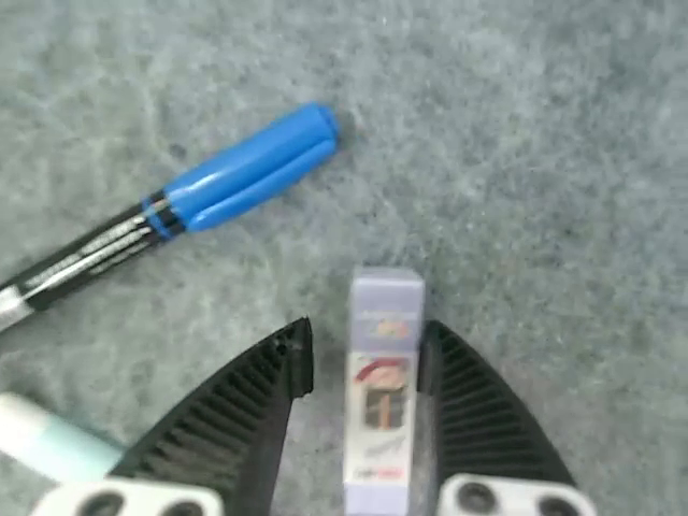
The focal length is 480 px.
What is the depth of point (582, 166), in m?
0.127
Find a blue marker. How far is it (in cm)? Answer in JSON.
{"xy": [162, 215], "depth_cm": 11.3}
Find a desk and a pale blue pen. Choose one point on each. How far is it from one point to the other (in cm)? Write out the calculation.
Desk: pixel (539, 140), depth ≈ 12.5 cm
Pale blue pen: pixel (43, 434), depth ≈ 12.3 cm
Gap in the image plane ≈ 14.7 cm
Depth gap = 12.5 − 12.3 = 0.2 cm
Straight-line distance = √(gap in the image plane² + depth gap²) = √(14.7² + 0.2²) = 14.7 cm
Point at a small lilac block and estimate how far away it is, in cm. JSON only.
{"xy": [384, 386], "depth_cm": 12.1}
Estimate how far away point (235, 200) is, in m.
0.114
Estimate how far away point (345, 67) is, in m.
0.121
